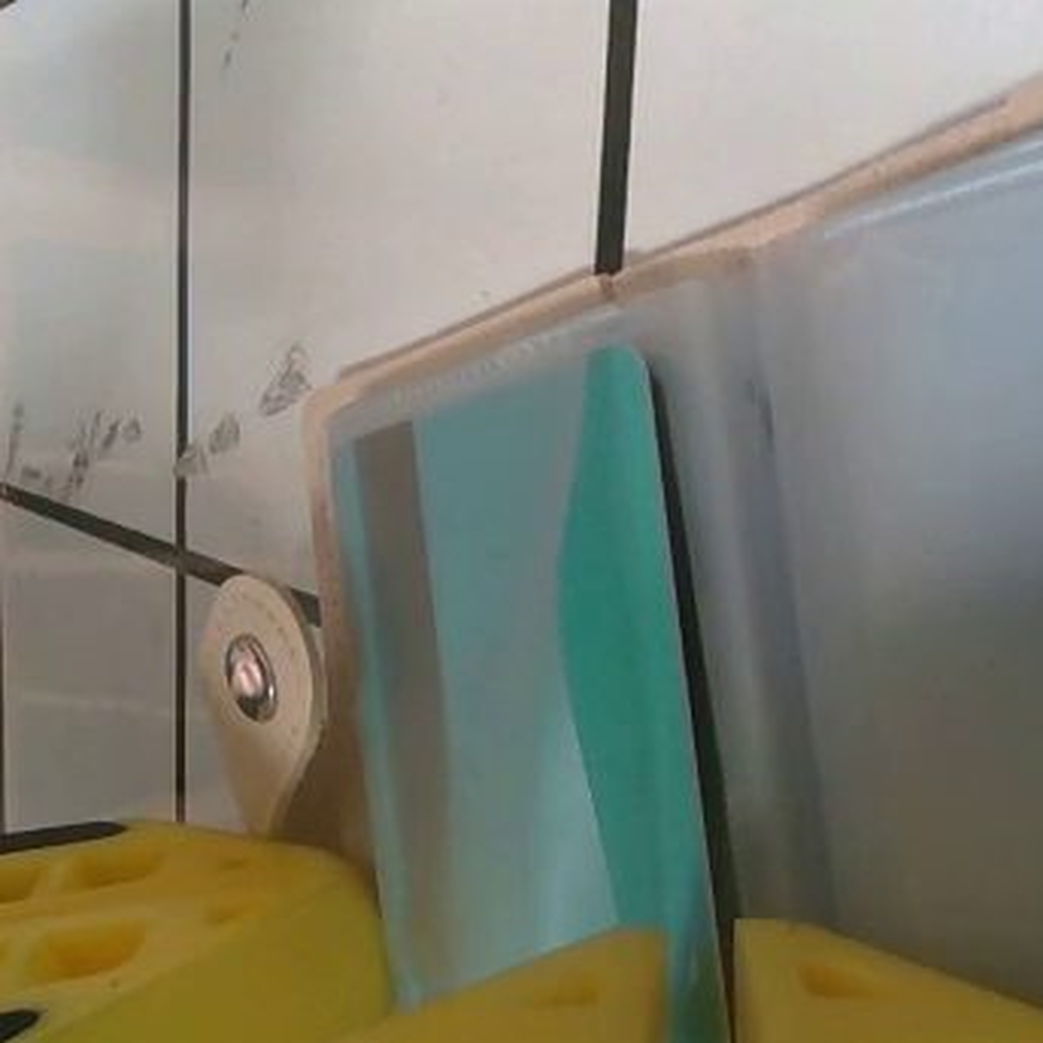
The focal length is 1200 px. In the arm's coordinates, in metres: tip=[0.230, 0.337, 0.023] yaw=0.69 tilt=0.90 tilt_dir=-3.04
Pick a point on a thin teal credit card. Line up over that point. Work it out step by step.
Thin teal credit card: pixel (513, 717)
Where the gripper would land: (741, 971)
Error right in the image ≈ -0.031 m
Error up in the image ≈ 0.017 m
Image right, in the arm's axes = (cos(yaw), sin(yaw)) = (cos(0.69), sin(0.69)) = (0.771, 0.637)
Image up, in the arm's axes = (-sin(yaw), cos(yaw)) = (-0.637, 0.771)
Move = error right × image right + error up × image up = -0.031 × (0.771, 0.637) + 0.017 × (-0.637, 0.771) = (-0.035, -0.007) m
New position = tip + move = (0.230, 0.337) + (-0.035, -0.007) = (0.195, 0.330) m
Length of the move = √((-0.035)² + (-0.007)²) = 0.036 m
Lined up before moving (within 0.02 m)? 0.036 ≥ 0.02, so no
